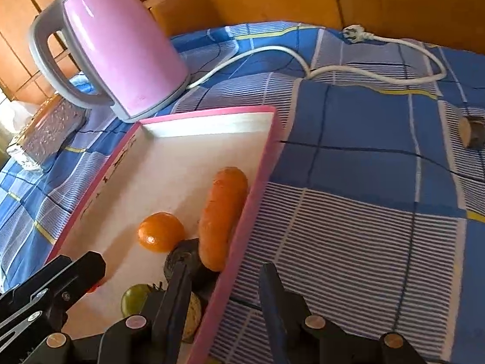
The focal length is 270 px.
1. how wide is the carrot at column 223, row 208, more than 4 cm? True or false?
False.
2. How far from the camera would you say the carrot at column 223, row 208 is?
7.3 in.
